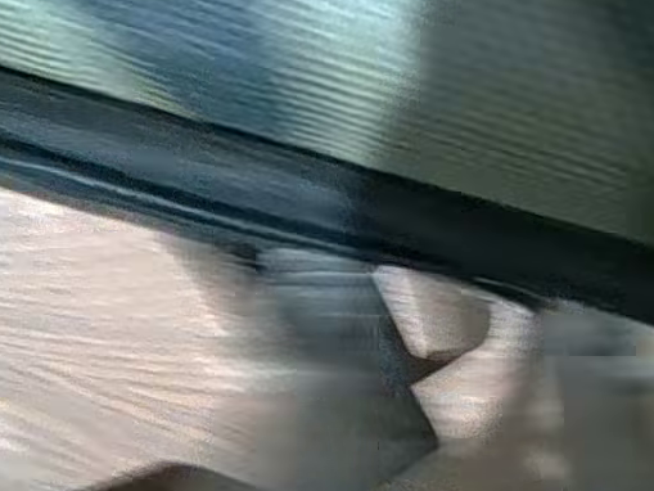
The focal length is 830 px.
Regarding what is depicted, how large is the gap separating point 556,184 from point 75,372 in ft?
0.711

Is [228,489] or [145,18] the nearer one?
[145,18]

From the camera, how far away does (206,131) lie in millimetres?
285

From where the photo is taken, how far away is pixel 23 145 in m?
0.312

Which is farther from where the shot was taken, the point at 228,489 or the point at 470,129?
the point at 228,489

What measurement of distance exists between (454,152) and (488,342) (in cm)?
6.9

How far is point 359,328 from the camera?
0.296 m

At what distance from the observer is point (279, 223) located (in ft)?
0.941

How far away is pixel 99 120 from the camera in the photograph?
0.978ft

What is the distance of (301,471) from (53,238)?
13.1 cm

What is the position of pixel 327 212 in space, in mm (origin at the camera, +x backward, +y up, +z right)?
(-280, 10, 1)

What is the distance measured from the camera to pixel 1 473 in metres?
0.403

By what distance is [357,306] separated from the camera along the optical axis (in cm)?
29.2

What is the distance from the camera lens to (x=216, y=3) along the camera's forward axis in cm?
26.7

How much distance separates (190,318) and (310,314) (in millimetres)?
51

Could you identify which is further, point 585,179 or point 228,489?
point 228,489

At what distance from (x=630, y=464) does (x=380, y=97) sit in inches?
6.09

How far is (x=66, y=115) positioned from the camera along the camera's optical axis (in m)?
0.302

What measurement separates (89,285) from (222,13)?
12.6cm

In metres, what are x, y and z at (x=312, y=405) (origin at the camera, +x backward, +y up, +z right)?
(-0.317, -0.062, -0.005)

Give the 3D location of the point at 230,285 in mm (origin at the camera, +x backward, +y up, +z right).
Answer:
(-310, -15, -35)
